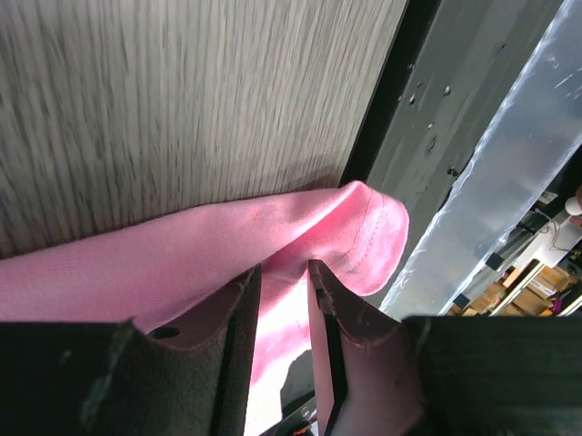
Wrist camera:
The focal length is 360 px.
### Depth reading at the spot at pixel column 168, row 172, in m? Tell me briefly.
Estimated at 0.094 m.

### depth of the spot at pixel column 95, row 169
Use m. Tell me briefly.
Around 0.080 m.

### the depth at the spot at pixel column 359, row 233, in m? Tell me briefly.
The camera is 0.160 m from the spot at pixel column 359, row 233.

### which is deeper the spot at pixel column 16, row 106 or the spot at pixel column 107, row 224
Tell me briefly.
It's the spot at pixel column 107, row 224.

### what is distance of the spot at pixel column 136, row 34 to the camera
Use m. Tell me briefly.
Estimated at 0.070 m.

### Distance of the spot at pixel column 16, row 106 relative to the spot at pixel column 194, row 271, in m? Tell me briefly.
They're about 0.064 m apart.

